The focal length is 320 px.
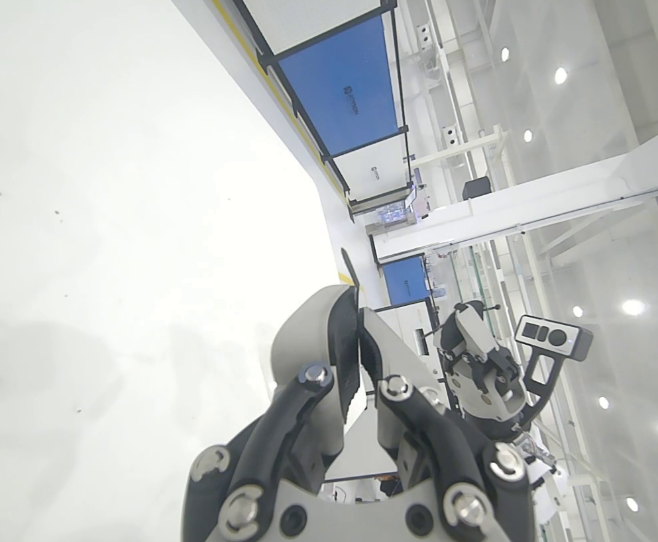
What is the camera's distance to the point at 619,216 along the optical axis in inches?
104.00

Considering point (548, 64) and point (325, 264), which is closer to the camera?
point (325, 264)

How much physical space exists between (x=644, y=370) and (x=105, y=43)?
4.062 meters

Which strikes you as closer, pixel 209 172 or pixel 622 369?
pixel 209 172

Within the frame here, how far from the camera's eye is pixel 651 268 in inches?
92.95

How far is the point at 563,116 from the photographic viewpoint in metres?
3.016

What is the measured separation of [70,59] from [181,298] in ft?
0.593

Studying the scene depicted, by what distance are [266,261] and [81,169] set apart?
24.3 cm

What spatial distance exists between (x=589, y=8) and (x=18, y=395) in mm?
3963

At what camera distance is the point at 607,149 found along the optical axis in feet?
8.377

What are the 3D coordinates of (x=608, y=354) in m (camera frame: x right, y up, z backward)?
(3.054, -0.888, -2.967)

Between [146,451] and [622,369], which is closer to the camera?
[146,451]

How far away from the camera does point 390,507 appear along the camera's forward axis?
5.5 centimetres

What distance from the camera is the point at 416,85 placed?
4189mm

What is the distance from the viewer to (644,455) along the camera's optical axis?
8.440 feet

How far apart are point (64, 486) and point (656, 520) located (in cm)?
483.4

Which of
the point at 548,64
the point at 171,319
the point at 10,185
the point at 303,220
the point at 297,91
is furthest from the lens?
the point at 548,64

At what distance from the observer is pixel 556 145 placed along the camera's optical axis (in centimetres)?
317.4

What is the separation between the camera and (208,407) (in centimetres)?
25.5

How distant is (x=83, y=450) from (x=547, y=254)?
4737mm

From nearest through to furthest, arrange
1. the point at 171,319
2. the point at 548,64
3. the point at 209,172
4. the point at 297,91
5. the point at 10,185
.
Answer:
the point at 10,185 < the point at 171,319 < the point at 209,172 < the point at 297,91 < the point at 548,64

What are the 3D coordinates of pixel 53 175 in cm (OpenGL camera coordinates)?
(-16.5, 5.7, -19.7)

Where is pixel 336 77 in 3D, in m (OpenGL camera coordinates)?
(0.054, 1.275, -2.157)
